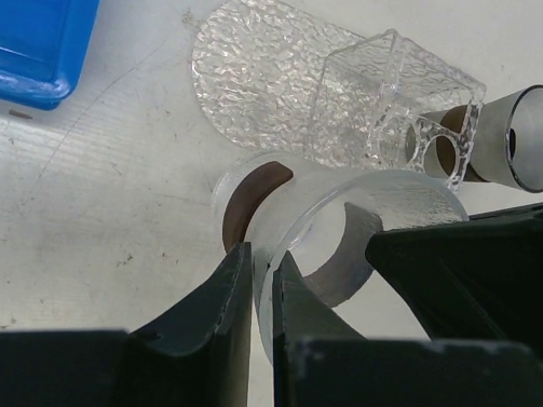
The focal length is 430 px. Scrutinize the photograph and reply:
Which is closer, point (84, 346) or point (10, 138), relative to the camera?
point (84, 346)

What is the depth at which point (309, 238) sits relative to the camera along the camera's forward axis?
20.6cm

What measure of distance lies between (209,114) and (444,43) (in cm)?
26.0

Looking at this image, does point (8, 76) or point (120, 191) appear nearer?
point (8, 76)

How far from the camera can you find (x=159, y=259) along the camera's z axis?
1.006 feet

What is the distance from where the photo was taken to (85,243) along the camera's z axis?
0.927ft

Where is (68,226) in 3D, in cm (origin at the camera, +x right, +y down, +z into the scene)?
(-13.2, 1.5, 27.7)

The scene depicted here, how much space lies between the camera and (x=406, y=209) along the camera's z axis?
165mm

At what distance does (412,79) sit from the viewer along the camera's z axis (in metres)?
0.351

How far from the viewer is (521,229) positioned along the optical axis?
113 mm

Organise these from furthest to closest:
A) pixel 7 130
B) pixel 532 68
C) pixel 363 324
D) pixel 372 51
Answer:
pixel 532 68
pixel 363 324
pixel 372 51
pixel 7 130

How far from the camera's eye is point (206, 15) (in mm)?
307

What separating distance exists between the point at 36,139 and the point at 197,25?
0.134 metres

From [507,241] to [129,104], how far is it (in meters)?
0.248

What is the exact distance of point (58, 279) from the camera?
0.277 m

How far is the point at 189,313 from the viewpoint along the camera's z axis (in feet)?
0.285

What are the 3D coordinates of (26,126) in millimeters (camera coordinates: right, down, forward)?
(-150, -47, 261)

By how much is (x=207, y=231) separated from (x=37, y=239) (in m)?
0.113

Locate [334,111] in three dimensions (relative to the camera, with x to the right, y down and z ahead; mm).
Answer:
(54, -79, 364)

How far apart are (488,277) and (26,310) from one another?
26.8cm

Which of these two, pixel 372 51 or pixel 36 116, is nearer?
pixel 36 116

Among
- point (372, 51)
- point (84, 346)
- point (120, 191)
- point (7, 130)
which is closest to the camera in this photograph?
point (84, 346)

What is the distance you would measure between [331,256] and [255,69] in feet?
0.614
